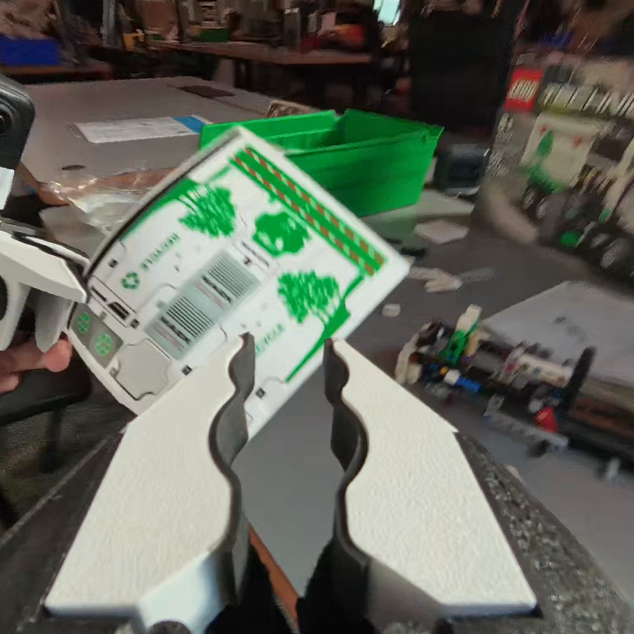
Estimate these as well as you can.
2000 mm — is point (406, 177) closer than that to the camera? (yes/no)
yes
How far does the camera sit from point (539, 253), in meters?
0.61 m
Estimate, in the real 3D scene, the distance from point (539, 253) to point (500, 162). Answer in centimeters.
13 cm
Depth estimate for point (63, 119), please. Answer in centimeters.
111 cm
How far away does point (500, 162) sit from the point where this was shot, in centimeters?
64 cm
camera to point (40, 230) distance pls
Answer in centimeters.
31 cm
